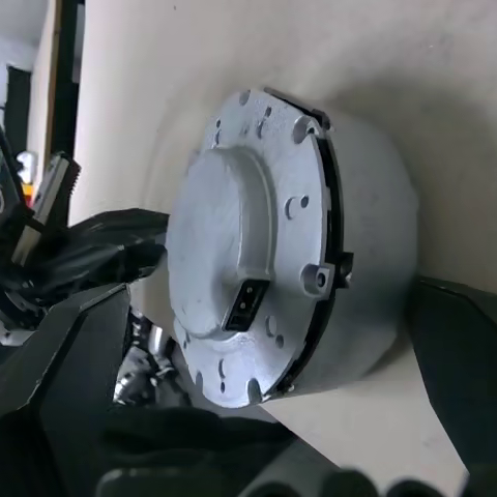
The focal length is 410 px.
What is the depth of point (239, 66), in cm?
18.1
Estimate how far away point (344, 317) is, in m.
0.086
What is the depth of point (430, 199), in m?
0.103
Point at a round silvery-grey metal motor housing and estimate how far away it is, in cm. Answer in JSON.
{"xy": [291, 237], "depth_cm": 9.0}
